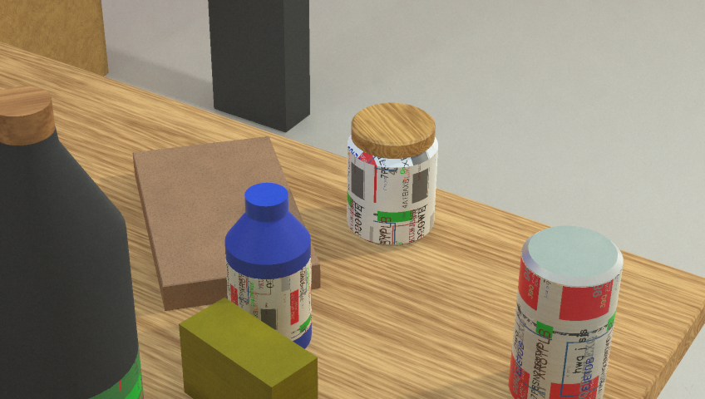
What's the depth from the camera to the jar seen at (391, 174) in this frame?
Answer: 40.3 in
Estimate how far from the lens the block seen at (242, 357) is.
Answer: 33.7 in
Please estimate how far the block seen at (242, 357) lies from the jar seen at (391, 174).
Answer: 9.1 in
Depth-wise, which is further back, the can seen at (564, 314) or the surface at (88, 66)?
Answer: The surface at (88, 66)
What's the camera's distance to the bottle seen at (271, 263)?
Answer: 35.4 in
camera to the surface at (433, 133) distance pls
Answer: 40.6 in
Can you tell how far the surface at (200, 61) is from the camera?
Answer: 106.4 in
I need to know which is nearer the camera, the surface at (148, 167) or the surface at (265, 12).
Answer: The surface at (148, 167)
